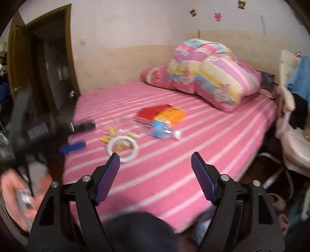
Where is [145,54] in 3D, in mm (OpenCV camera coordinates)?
(-165, -1152, 1720)

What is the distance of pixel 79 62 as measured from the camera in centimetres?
127.3

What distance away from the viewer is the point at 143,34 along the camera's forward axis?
1531 millimetres

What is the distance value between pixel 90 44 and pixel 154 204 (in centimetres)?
189.4

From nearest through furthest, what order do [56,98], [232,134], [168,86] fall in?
[232,134], [168,86], [56,98]

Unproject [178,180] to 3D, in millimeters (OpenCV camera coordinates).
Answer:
(64, 158, 308)

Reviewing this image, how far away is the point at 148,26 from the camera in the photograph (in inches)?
58.80

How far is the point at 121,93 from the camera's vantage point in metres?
1.073

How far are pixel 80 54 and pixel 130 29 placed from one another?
0.846 m

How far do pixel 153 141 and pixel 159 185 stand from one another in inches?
7.12

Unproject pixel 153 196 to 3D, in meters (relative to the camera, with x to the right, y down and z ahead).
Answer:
(-0.006, 0.188, 0.273)

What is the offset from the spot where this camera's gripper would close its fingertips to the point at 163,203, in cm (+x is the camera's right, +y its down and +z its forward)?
(2.0, 16.9, 13.1)

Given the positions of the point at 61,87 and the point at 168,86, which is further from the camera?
the point at 61,87

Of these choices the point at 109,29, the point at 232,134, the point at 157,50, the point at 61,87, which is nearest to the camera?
the point at 232,134

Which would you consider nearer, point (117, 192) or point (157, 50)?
point (117, 192)

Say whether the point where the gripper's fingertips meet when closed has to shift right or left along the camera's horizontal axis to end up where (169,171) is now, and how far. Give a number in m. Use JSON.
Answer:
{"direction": "right", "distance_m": 0.040}

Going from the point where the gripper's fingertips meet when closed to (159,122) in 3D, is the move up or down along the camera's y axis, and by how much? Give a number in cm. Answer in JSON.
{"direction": "up", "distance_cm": 4.3}

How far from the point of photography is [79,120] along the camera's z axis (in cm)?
66.3

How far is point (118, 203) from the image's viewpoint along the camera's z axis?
0.251m

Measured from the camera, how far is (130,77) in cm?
178.1

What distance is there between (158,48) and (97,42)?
3.370ft

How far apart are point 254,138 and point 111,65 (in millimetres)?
1857

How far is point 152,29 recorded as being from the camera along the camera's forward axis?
1.547 m

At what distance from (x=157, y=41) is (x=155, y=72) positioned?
1.038 meters

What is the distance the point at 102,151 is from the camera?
40.6 cm

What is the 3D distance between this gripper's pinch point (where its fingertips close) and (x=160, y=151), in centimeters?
27.4

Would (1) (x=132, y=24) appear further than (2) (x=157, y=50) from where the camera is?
No
